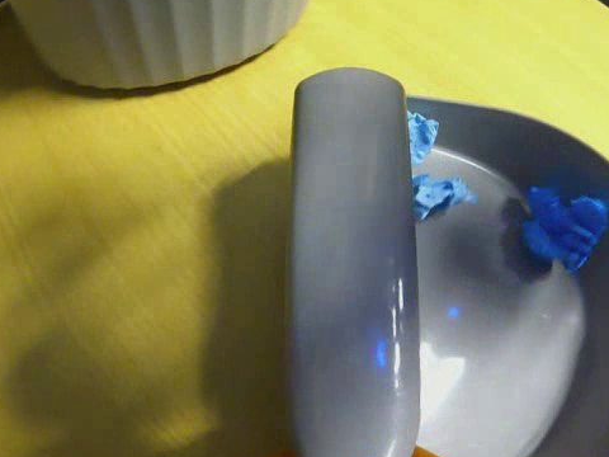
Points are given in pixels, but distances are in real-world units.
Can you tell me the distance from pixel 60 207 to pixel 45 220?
0.014m

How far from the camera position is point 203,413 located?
0.588ft

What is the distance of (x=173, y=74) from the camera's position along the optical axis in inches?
9.19

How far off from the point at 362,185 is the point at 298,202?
19 mm

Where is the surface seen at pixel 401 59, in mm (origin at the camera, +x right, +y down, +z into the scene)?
(68, -145, 272)

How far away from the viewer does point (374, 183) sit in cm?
11.7

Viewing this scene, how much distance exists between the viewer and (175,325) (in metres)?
0.198

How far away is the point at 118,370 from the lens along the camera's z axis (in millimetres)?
188

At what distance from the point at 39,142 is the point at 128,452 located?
233mm

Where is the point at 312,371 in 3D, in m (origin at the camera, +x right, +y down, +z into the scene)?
(0.001, 0.042, 0.099)

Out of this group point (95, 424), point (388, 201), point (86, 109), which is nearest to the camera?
point (388, 201)

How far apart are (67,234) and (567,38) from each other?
46.7cm

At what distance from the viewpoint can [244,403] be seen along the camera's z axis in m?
0.181

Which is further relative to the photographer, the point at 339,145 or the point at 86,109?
the point at 86,109

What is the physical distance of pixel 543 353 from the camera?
6.85 inches

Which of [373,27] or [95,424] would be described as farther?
[373,27]

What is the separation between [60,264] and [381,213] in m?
0.195

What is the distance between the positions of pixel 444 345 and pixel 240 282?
109 millimetres

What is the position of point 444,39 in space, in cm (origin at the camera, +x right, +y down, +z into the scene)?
(10.8, -17.8, 28.6)

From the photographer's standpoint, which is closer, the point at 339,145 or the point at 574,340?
the point at 339,145

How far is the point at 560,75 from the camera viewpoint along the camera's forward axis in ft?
0.912

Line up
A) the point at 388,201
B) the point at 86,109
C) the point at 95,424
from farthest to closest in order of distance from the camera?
the point at 86,109
the point at 95,424
the point at 388,201

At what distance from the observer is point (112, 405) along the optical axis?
0.180 metres
